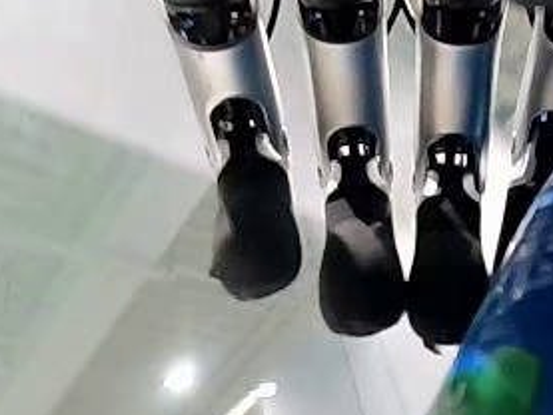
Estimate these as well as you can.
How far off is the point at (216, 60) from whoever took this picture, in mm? 144 mm
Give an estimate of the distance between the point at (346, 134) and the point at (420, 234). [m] 0.029 m
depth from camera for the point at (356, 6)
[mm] 126 mm
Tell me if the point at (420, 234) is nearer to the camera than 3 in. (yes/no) No
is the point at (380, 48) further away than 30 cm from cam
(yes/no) No
